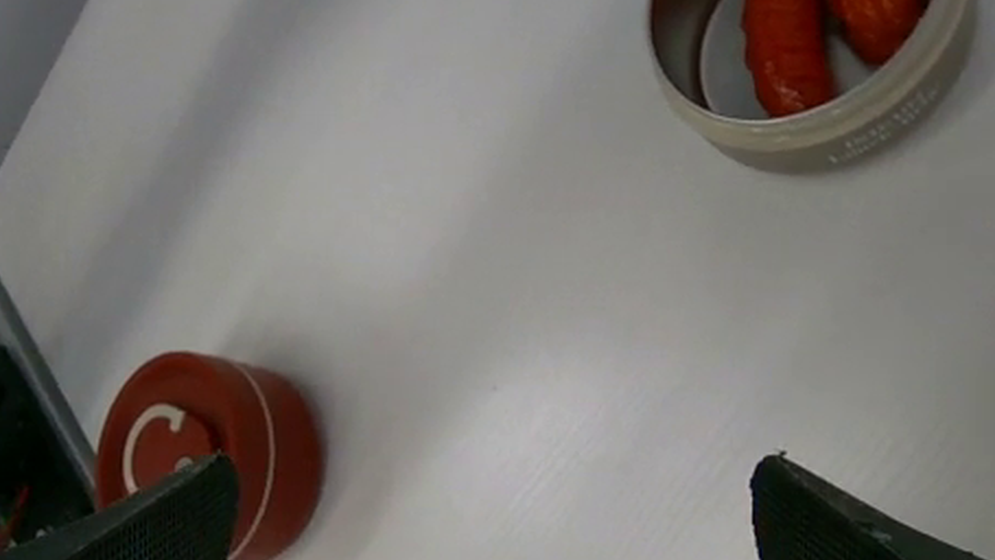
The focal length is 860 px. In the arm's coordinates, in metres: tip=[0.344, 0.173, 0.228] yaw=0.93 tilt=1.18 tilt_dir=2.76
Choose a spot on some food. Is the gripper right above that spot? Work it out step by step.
Food: at (783, 16)
Going straight down, the gripper lands at: (789, 522)
Gap right in the picture ≈ 0.021 m
Gap up in the picture ≈ 0.189 m
Picture right, in the arm's axes = (cos(yaw), sin(yaw)) = (cos(0.93), sin(0.93)) = (0.598, 0.802)
Picture up, in the arm's axes = (-sin(yaw), cos(yaw)) = (-0.802, 0.598)
Move = gap right × picture right + gap up × picture up = 0.021 × (0.598, 0.802) + 0.189 × (-0.802, 0.598) = (-0.139, 0.130) m
Goal = tip + move = (0.344, 0.173) + (-0.139, 0.130) = (0.205, 0.303) m
Distance to move = √((-0.139)² + 0.130²) = 0.190 m
Lined up (within 0.02 m)? 0.190 ≥ 0.02, so no
